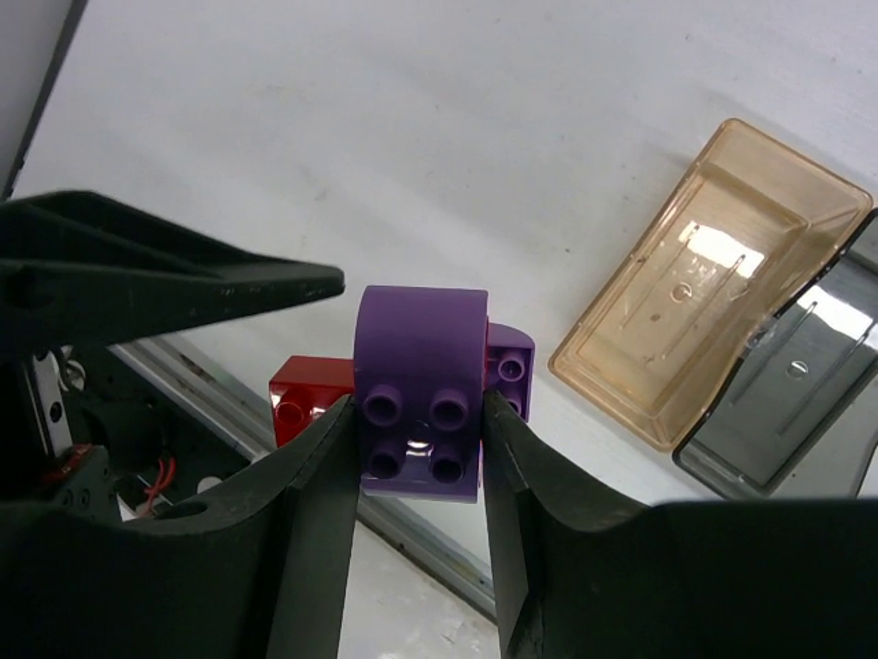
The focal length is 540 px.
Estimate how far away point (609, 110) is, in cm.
34.5
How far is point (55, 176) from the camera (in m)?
0.474
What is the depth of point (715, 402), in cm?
28.1
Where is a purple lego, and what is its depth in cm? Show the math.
Position in the image: (421, 337)
Edge pixels: (413, 496), (423, 289)
Size in pixels = √((423 - 413)² + (496 - 289)²) = 207 px
Physical size ≈ 5.3 cm
Distance from the camera = focal length × physical size / size in pixels = 540 × 5.3 / 207 = 13.8 cm
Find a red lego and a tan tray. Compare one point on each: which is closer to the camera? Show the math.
Red lego: at (306, 387), depth ≈ 15.7 cm
Tan tray: at (757, 218), depth ≈ 32.4 cm
Depths: 15.7 < 32.4
Answer: red lego
